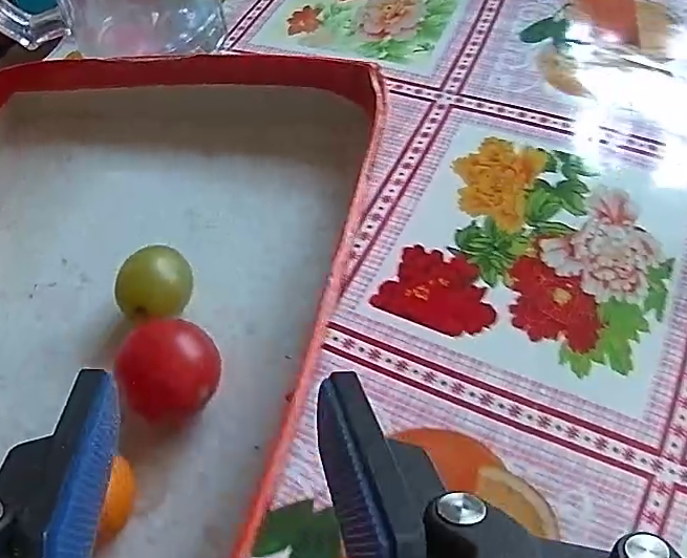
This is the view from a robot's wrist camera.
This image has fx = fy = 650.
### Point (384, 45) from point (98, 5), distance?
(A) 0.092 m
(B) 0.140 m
B

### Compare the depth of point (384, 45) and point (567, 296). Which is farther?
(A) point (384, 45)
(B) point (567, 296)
A

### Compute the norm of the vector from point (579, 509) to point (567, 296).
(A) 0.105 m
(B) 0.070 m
B

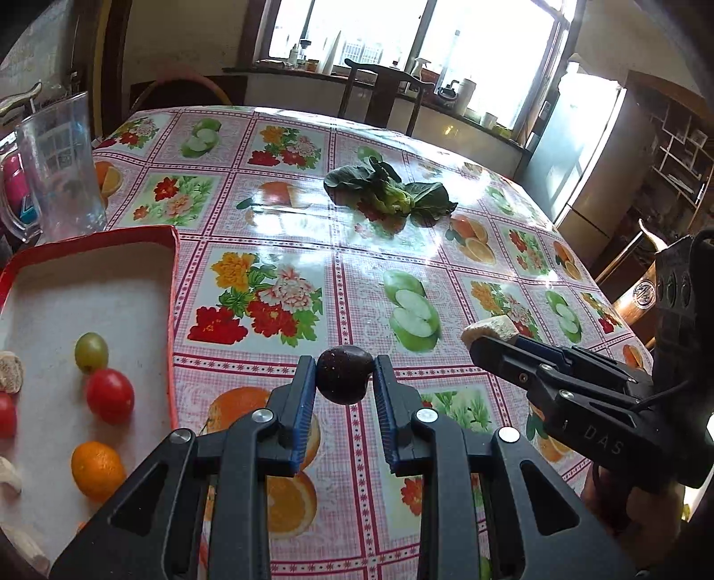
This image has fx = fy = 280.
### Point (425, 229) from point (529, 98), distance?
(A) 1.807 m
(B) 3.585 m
A

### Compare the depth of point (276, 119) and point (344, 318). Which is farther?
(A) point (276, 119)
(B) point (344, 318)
A

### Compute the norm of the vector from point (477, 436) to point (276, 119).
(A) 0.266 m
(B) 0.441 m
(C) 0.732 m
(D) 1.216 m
B

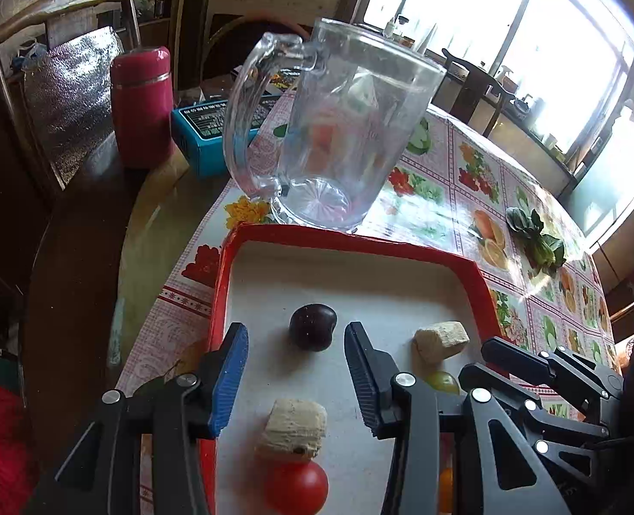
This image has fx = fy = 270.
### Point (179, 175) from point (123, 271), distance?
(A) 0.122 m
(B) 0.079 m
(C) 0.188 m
A

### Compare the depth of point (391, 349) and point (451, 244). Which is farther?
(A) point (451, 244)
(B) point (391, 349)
A

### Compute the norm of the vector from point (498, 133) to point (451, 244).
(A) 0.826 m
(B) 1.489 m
B

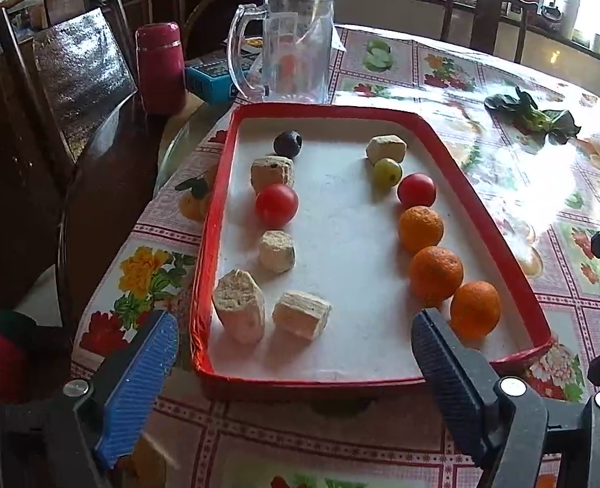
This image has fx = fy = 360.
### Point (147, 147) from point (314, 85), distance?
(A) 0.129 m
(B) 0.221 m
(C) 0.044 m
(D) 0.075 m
B

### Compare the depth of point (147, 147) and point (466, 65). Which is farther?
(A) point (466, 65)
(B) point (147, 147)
A

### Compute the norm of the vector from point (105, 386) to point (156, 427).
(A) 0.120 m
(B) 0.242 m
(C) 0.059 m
A

